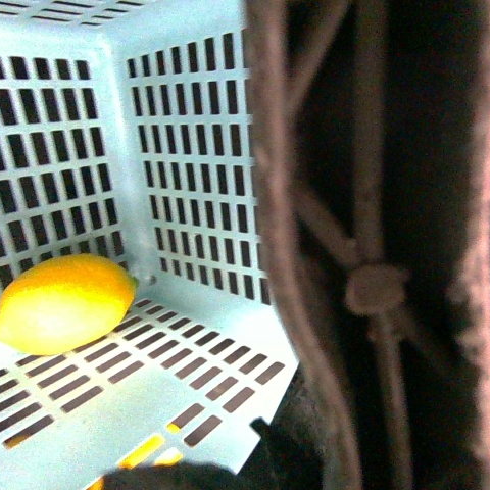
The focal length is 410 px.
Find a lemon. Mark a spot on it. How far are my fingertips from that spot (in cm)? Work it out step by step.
Where the fingertips would meet: at (337, 336), depth ≈ 10.2 cm
Lemon: at (62, 302), depth ≈ 25.2 cm
Ahead = object depth − fingertip depth = 25.2 − 10.2 = 15.0 cm
Right of the fingertips ≈ -15.8 cm
Down from the fingertips ≈ 1.1 cm
Straight-line distance = √(ahead² + right² + down²) = √(15.0² + (-15.8)² + 1.1²) = 21.8 cm
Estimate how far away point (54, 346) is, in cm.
25.6
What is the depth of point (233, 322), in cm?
29.9
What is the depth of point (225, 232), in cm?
29.4
